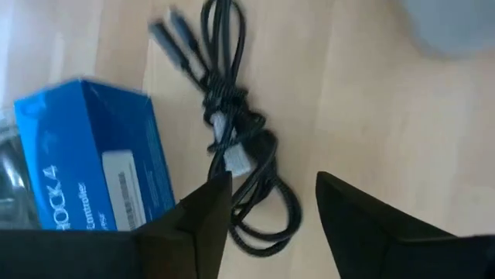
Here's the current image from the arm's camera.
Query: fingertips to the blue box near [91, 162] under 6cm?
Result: No.
